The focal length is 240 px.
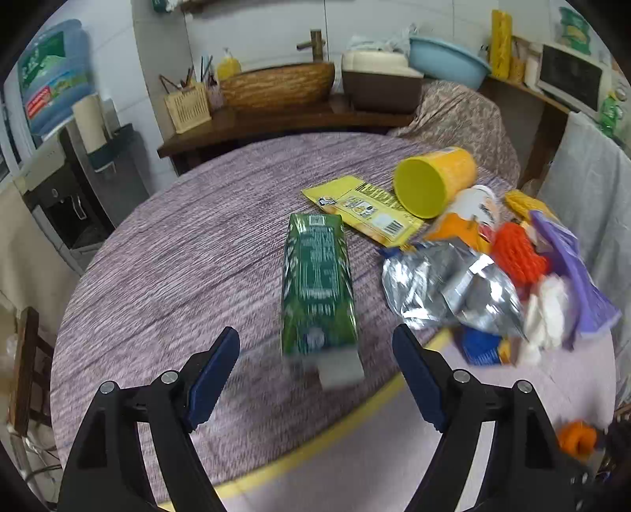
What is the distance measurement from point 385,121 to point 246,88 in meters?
0.401

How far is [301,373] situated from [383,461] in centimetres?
9.0

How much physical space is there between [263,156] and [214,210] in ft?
0.496

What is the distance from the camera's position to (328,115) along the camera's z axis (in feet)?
1.855

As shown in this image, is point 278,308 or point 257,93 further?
point 257,93

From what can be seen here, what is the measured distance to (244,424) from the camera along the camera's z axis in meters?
0.139

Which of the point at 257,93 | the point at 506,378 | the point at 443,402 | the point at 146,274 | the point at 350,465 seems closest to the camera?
the point at 443,402

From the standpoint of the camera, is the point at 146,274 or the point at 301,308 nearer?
the point at 301,308

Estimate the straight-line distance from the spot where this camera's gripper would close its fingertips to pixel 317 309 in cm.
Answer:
1.3

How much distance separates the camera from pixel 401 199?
26.3 centimetres

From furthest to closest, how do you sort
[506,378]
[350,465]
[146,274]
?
[146,274] → [506,378] → [350,465]

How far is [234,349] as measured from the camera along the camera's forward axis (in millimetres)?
104

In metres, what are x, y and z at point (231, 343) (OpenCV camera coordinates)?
(-0.039, 0.036, 0.101)

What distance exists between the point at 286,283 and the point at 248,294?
0.069 metres

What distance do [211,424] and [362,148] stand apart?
432mm

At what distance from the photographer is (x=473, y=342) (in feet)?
0.458

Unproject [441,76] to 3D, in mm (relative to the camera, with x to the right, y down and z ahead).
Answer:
(404, -606, 525)

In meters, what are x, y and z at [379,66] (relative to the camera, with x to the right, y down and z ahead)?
(0.160, -0.499, 0.445)

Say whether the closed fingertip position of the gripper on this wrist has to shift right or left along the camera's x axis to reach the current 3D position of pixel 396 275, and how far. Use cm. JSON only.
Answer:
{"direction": "right", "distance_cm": 6.0}

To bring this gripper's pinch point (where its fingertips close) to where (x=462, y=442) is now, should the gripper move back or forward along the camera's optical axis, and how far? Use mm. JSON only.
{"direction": "back", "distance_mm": 89}

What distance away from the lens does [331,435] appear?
133 mm

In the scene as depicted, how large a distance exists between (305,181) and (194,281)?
196mm

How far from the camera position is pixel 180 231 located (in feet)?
0.895

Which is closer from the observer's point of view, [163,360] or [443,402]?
[443,402]

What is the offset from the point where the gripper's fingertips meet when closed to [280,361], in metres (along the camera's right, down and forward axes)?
(-0.026, 0.038, 0.040)

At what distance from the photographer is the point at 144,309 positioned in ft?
0.660

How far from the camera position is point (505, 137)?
22.51 inches
